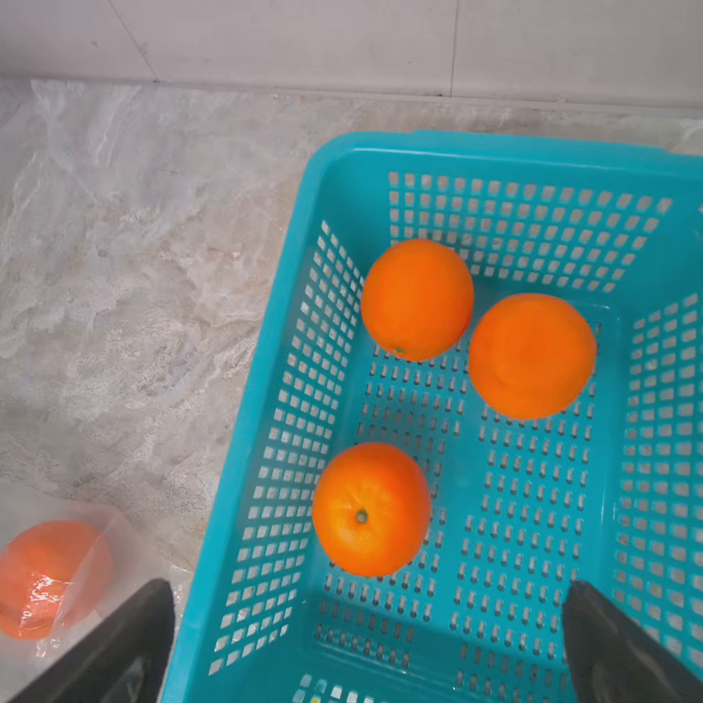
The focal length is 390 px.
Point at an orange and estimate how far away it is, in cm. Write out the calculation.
Pixel: (372, 508)
Edges: (313, 509), (430, 509)
Size in the image = 430 - 313 = 117 px
Actual size ≈ 7.4 cm
Distance = focal length * actual size / size in the image = 390 * 7.4 / 117 = 24.7 cm
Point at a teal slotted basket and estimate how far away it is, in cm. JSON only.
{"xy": [641, 494], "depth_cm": 24.5}
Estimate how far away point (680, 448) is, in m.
0.227
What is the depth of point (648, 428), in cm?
25.7
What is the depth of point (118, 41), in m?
0.397
